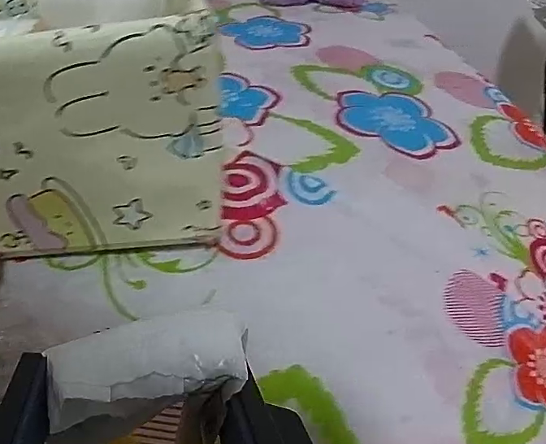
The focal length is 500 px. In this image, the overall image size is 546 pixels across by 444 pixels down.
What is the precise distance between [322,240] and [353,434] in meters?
0.09

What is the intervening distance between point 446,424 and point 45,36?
0.593 ft

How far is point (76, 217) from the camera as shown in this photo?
0.18m

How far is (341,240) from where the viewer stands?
0.22m

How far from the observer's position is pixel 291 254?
0.690 feet

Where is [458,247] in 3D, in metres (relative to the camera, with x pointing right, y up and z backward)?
(0.088, -0.011, -0.222)

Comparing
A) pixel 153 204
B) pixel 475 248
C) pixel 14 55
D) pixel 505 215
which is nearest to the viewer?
pixel 14 55

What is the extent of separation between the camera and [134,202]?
0.593 ft

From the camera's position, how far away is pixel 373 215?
23.5 centimetres

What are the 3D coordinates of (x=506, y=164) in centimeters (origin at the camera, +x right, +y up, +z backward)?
(14.6, 3.5, -28.4)

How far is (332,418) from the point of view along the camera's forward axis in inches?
6.05

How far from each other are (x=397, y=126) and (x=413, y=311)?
14.7 cm

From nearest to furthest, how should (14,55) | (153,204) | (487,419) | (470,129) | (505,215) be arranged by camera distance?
(14,55), (487,419), (153,204), (505,215), (470,129)

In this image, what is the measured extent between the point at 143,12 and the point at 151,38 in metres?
0.10

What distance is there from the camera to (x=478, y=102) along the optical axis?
348 millimetres

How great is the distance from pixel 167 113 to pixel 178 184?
0.03 m

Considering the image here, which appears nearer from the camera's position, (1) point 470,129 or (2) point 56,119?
(2) point 56,119

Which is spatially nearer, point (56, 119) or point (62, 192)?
point (56, 119)

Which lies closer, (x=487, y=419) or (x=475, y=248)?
(x=487, y=419)

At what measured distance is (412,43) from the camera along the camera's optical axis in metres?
0.43

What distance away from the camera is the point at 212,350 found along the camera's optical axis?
102 mm

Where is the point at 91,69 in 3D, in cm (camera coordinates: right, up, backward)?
(-5.5, 4.8, -14.4)

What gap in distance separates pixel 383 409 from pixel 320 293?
54mm
